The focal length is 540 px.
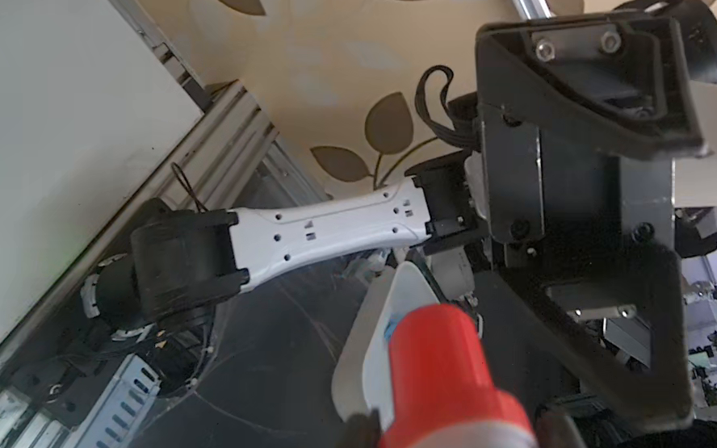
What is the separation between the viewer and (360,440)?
0.09m

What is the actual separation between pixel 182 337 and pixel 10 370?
0.14m

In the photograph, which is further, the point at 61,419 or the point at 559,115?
the point at 61,419

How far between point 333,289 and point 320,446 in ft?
0.62

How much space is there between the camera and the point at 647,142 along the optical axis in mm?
127

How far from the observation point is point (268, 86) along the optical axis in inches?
29.79

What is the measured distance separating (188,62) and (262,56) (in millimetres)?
106

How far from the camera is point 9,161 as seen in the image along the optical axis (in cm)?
51.7

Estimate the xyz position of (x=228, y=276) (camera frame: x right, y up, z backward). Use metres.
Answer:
(-0.100, -0.036, -0.482)

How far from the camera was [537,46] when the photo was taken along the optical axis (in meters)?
0.18

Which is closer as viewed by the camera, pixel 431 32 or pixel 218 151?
pixel 431 32

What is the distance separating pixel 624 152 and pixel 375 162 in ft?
2.18

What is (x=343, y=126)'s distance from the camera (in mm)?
767

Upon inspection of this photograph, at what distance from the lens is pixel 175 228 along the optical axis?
0.47 meters

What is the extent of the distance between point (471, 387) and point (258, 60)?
2.287ft

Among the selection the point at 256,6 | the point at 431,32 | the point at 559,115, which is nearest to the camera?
the point at 559,115

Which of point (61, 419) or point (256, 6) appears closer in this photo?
point (61, 419)

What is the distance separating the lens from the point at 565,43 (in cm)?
18.1

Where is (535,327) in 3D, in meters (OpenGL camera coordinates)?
(0.062, -0.033, -0.187)

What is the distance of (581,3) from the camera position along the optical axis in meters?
0.55

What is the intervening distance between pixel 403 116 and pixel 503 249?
1.721 feet

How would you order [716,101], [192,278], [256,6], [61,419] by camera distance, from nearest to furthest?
[716,101], [192,278], [61,419], [256,6]

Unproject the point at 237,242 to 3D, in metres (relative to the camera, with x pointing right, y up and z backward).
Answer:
(-0.096, -0.010, -0.490)
